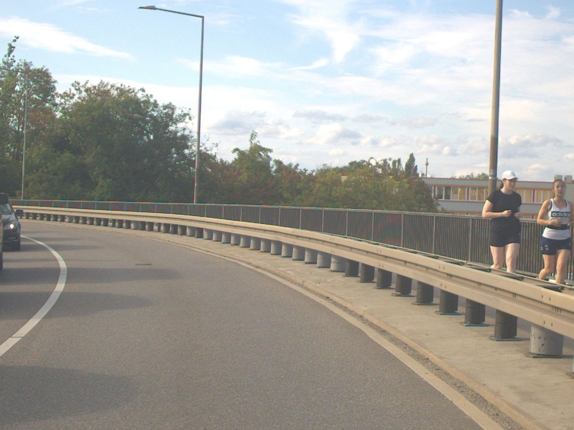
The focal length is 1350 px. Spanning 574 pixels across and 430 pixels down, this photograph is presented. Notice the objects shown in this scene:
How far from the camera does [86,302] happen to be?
18281mm

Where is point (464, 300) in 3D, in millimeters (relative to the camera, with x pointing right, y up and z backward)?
(2004, -963, -15289)

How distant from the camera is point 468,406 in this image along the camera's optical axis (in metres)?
9.61

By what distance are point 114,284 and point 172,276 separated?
6.89ft

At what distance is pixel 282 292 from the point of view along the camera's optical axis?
20029 mm

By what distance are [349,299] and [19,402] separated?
872 cm

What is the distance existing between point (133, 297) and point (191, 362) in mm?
7010

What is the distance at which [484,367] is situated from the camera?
37.0 ft

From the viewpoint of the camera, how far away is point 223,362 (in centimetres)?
1211

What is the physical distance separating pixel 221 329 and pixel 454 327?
258 cm

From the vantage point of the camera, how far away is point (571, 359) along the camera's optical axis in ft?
37.5

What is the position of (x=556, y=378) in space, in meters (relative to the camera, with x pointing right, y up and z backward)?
(2.06, -1.25, -10.35)

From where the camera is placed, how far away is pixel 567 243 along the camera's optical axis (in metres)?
17.5

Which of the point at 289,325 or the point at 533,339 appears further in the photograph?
the point at 289,325

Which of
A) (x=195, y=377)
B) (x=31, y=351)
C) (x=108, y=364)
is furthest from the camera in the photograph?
(x=31, y=351)

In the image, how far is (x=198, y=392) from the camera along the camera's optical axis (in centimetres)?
1040

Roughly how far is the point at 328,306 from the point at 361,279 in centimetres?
382

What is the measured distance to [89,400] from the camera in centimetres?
998

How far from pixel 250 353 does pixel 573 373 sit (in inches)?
132

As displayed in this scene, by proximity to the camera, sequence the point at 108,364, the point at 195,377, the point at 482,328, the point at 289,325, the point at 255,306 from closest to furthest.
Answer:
the point at 195,377, the point at 108,364, the point at 482,328, the point at 289,325, the point at 255,306

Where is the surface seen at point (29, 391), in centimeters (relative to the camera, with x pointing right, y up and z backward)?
(-196, -134, -1034)

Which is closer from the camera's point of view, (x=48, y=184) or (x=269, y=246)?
(x=269, y=246)
